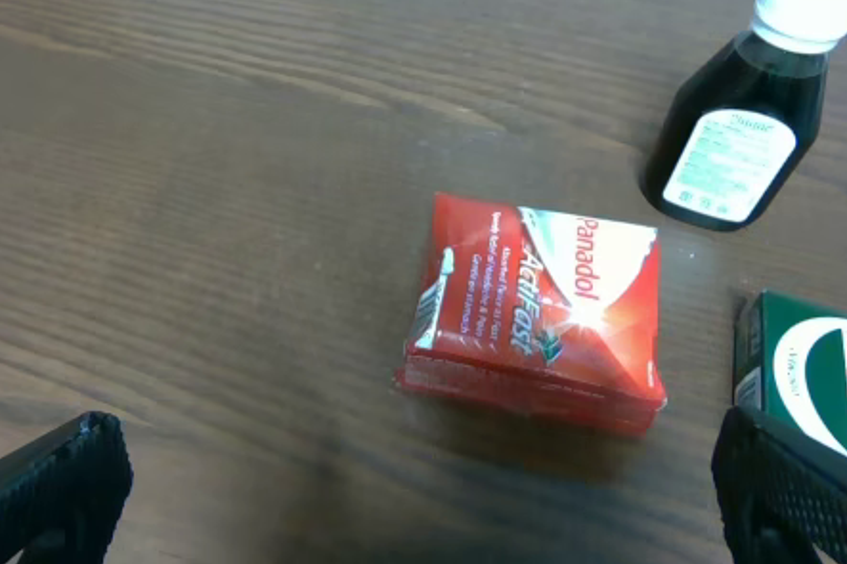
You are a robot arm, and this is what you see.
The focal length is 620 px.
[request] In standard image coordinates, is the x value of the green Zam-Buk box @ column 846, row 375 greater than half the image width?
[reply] Yes.
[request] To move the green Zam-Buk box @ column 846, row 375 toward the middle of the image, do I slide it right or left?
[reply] Left.
